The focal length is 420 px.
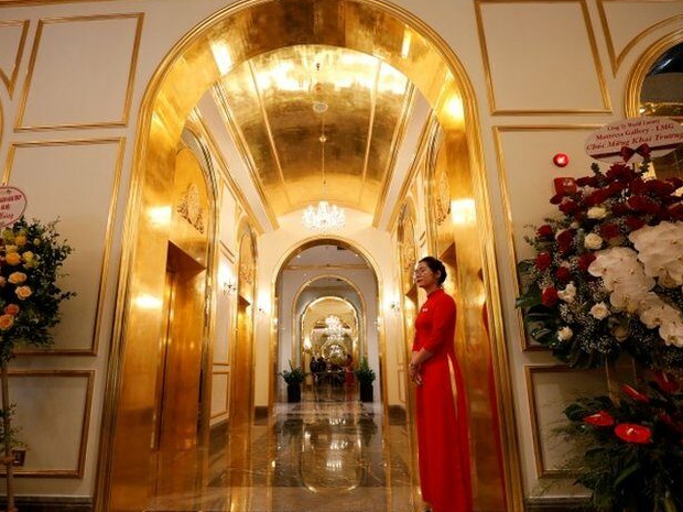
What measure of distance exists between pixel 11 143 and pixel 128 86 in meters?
0.93

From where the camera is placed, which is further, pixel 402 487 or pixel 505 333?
pixel 402 487

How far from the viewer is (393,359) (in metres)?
8.61

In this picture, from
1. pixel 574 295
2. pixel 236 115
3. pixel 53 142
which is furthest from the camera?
pixel 236 115

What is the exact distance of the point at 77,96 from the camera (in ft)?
10.1

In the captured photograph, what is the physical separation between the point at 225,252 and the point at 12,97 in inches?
143

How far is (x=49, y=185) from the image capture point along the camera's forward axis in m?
2.83

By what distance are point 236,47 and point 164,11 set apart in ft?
2.01

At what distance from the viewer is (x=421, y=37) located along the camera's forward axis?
11.0 ft

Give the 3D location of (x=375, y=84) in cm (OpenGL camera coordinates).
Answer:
(41, 218, -538)

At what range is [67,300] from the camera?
256cm

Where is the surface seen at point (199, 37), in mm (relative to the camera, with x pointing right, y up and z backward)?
(-1137, 1740, -3315)

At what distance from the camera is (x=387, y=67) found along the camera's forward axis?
5037 millimetres

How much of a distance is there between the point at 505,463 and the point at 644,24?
132 inches

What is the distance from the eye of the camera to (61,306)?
8.37ft

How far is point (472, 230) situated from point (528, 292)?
2.43ft

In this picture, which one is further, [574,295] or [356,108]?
[356,108]

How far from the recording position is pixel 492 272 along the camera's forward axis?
8.68ft

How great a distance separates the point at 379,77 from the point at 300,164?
265cm

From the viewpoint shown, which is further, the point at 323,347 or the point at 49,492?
the point at 323,347

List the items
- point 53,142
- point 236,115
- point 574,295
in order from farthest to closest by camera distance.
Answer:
point 236,115 → point 53,142 → point 574,295

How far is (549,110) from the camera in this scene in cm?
303

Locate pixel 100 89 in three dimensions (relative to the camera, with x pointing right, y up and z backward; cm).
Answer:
(-184, 127, -311)
